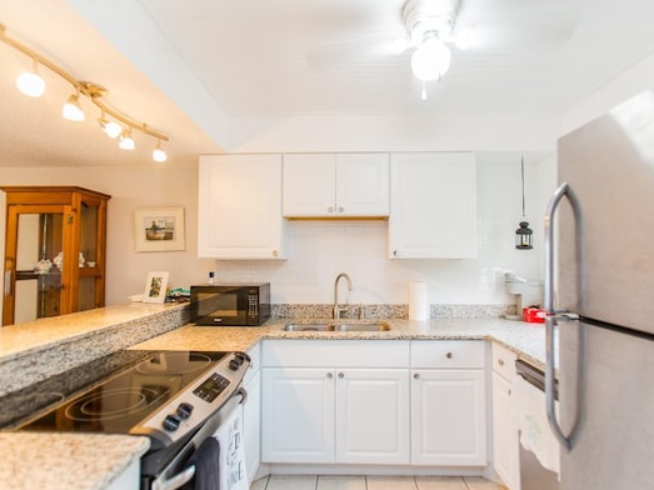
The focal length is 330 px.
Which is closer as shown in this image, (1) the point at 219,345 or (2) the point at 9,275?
(1) the point at 219,345

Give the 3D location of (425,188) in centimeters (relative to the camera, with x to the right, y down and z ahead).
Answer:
(72, -41, 239)

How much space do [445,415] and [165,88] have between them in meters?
2.36

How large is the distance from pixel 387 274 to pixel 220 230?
1.33 m

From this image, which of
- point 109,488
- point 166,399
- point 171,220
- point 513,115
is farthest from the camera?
point 171,220

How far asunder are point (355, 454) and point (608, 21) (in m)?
2.55

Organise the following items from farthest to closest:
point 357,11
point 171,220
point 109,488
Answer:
point 171,220, point 357,11, point 109,488

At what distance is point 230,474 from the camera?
1.33m

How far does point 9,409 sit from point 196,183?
208 cm

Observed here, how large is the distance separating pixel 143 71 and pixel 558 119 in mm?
2598

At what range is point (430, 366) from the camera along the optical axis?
2.01 m

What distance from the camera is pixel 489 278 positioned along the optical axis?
2.63m

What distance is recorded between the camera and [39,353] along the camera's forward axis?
1287mm

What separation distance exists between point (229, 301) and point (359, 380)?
1019mm

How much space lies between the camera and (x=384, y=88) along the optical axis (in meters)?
2.02

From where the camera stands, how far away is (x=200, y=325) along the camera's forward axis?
2.32 meters

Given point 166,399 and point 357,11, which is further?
point 357,11

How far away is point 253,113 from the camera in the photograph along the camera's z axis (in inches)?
94.0

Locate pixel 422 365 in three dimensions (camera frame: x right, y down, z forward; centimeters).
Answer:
(59, 74, 201)

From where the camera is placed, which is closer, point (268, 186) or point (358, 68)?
point (358, 68)

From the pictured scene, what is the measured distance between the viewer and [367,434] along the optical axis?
6.56 feet

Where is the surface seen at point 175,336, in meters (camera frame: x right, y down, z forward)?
(-0.91, 0.56, 2.02)

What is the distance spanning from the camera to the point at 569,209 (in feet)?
2.89
